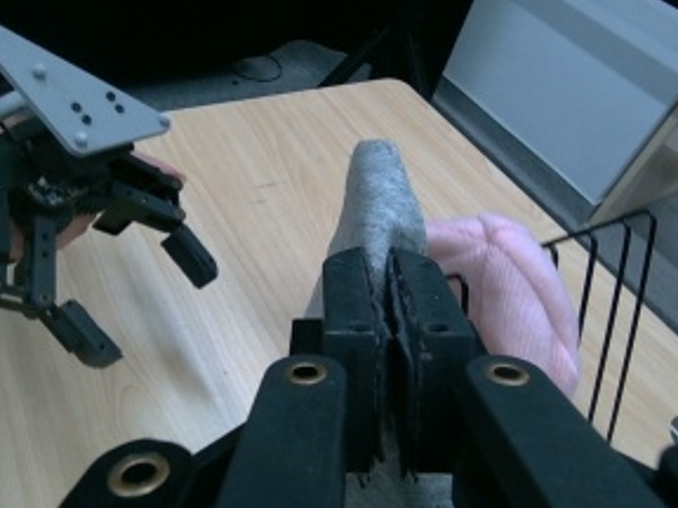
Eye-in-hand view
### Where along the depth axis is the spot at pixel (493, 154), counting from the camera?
170.4 cm

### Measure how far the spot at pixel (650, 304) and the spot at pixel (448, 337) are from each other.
154.3 cm

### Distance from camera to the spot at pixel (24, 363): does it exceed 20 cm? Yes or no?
yes

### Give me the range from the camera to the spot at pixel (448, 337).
7.5 cm

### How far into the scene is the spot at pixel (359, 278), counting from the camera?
9.6 cm

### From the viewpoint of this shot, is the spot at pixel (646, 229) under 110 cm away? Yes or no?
no

